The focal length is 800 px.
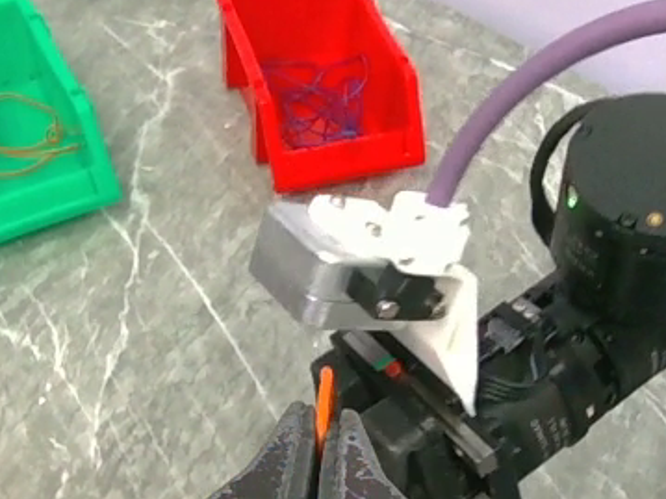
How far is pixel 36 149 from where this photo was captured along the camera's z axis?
0.629 m

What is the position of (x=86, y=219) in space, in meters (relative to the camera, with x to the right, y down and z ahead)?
(-0.180, -0.021, 0.599)

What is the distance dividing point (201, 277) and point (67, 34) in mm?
290

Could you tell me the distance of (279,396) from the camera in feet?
1.708

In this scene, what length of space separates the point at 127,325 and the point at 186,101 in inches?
8.81

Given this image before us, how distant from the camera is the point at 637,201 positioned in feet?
0.766

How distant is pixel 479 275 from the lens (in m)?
0.598

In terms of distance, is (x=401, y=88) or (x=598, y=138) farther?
(x=401, y=88)

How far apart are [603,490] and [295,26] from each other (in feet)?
1.456

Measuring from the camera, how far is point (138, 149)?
0.647m

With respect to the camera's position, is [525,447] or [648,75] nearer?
[525,447]

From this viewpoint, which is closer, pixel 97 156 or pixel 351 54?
pixel 97 156

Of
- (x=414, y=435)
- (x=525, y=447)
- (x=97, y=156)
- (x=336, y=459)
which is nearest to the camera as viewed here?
(x=336, y=459)

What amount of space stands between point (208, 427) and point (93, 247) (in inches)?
6.58

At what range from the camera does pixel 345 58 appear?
27.74 inches

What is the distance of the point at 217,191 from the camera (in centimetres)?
62.6

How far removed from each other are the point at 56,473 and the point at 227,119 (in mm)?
322

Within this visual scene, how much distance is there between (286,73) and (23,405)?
1.169 ft

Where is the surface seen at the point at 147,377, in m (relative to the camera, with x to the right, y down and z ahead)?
(-0.121, 0.084, 0.522)

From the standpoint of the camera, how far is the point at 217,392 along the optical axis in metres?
0.520

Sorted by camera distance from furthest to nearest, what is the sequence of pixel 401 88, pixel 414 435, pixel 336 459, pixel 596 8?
pixel 596 8 > pixel 401 88 > pixel 414 435 > pixel 336 459

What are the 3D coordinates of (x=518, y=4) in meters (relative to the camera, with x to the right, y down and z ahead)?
(0.181, -0.235, 0.794)

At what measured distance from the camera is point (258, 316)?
55.8cm
